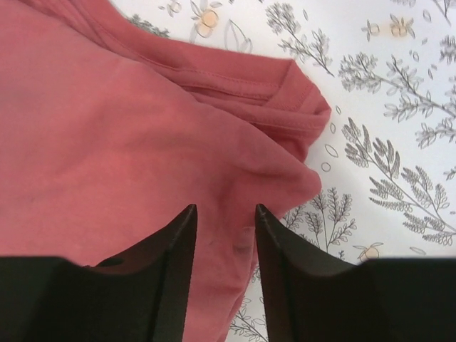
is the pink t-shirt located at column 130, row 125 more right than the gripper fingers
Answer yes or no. No.
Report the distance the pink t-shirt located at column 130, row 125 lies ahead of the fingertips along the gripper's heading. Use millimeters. 43
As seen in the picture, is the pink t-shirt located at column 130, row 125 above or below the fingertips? Above.
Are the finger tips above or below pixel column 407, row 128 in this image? Below.
